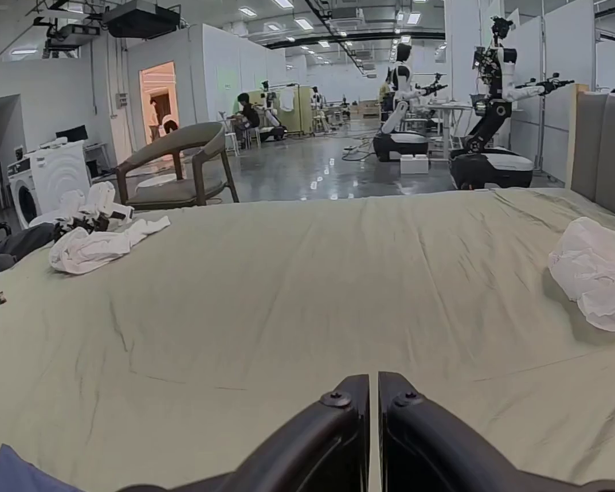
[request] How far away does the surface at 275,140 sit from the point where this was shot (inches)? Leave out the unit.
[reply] 280.8
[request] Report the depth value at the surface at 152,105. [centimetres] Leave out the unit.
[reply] 700.6
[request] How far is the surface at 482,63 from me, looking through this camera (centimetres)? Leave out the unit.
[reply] 210.4
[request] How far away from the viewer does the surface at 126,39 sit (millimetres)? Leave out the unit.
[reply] 6302
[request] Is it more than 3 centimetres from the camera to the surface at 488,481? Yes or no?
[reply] Yes
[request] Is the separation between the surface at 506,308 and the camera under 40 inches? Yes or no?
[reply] Yes
